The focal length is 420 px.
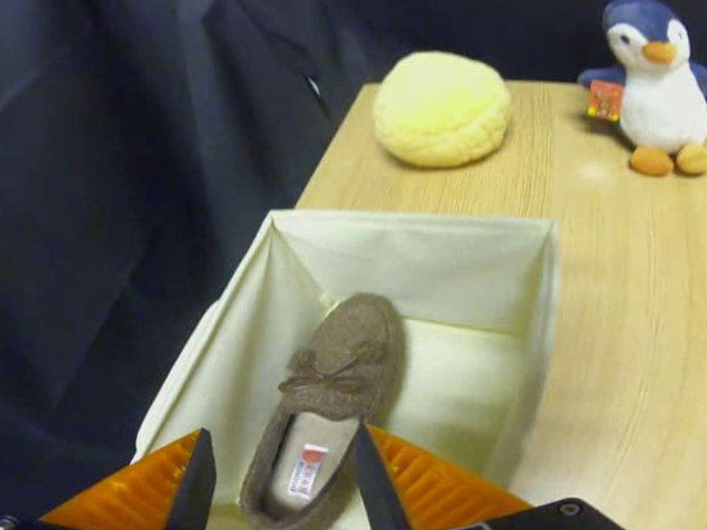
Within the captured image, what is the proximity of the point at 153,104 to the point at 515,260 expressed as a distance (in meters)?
0.688

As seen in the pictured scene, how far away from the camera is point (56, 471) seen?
1.683ft

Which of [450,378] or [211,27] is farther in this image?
[211,27]

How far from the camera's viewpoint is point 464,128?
425 mm

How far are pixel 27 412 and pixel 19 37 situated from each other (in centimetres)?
69.0

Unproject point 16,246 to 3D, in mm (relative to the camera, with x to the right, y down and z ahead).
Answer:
(-483, -32, 465)

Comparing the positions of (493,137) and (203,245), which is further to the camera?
(203,245)

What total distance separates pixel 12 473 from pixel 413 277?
0.723m

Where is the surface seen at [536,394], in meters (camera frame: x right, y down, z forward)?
(0.091, 0.070, 0.182)

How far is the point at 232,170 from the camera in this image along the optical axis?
32.72 inches

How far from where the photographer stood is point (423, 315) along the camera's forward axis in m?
0.355

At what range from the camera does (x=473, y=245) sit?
250mm

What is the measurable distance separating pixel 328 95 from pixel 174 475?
0.933 m

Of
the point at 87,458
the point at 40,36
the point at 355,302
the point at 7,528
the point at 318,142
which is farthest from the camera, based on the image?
the point at 318,142

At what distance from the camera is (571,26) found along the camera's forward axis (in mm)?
485

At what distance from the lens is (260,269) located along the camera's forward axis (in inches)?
11.54

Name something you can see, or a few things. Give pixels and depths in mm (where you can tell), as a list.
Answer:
- plush penguin (658,88)
- yellow round cushion (443,108): 417 mm
- open cream fabric storage box (538,325)
- bow (366,356): 306 mm
- wooden table (680,325)

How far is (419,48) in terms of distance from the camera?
2.314 ft
